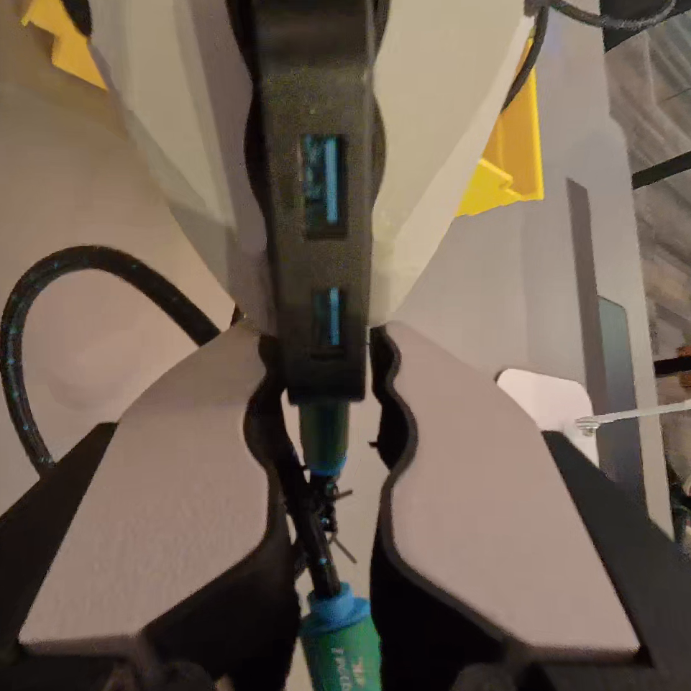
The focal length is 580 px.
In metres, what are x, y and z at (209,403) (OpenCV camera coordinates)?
(-0.023, 0.010, 0.096)

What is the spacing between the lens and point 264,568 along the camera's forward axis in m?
0.069

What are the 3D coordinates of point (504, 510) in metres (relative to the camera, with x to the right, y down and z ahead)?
(0.022, 0.023, 0.079)

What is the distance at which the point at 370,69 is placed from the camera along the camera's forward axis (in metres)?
0.069

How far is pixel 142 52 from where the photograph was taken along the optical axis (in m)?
0.089

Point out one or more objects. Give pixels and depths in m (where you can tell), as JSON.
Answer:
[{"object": "teal HDMI plug", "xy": [321, 427], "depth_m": 0.109}, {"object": "black braided cable", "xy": [16, 352]}]

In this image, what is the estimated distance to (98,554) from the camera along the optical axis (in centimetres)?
7.0

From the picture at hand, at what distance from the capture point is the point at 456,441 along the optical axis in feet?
0.295

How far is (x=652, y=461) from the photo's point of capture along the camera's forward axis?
67.5 centimetres

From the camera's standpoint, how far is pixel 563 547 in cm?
7.4

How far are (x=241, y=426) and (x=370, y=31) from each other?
0.058 m

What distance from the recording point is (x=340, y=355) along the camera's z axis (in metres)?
0.093
